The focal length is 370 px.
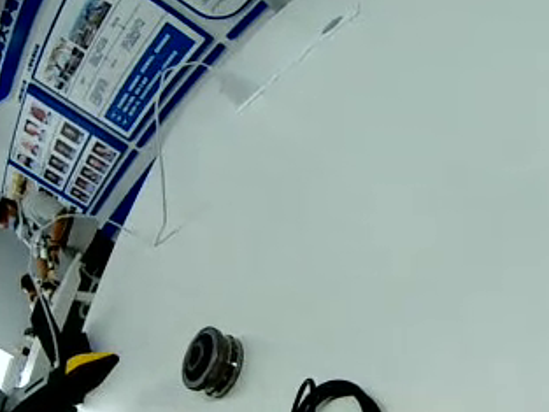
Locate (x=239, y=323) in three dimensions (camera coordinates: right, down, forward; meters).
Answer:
(-0.023, 0.075, 0.230)

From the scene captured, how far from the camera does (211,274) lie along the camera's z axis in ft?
1.002

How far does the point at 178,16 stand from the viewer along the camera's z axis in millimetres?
2082

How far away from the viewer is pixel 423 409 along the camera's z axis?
0.352 feet

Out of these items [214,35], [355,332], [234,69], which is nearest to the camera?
[355,332]

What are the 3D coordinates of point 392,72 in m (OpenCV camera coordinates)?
(0.088, -0.105, 0.263)

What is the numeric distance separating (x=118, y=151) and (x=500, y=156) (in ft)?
10.495

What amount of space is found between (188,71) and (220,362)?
2483 millimetres

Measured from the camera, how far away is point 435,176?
170 mm

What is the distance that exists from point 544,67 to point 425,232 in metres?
0.113

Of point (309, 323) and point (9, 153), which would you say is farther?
point (9, 153)

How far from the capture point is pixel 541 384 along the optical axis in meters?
0.081

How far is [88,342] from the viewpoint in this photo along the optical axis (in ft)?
1.885

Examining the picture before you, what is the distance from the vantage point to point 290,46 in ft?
1.887

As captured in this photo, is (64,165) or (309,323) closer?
(309,323)

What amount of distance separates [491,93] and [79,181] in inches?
145.31

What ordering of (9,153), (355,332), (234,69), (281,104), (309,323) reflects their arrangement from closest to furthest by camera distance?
(355,332)
(309,323)
(281,104)
(234,69)
(9,153)

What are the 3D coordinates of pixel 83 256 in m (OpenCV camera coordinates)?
(-1.268, 0.299, 2.211)

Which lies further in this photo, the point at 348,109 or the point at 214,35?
the point at 214,35

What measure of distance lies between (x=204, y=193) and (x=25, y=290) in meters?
3.227

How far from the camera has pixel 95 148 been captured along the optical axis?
2.941 m

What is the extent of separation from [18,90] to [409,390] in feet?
11.282

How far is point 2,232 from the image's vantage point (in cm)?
377.2
